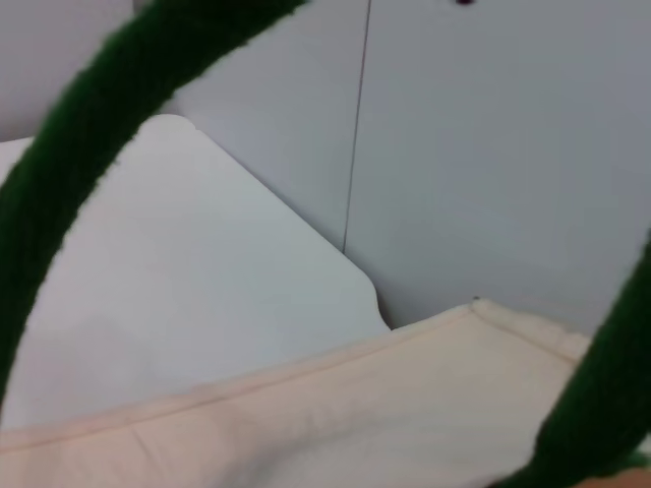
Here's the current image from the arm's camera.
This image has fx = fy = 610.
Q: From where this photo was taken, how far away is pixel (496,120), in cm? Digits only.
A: 33.2
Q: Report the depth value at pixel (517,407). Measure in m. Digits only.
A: 0.356
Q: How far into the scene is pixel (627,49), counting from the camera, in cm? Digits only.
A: 26.4
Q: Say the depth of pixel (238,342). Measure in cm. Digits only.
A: 41.9
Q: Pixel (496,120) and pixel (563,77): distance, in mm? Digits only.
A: 46
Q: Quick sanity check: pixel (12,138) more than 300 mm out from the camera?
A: yep
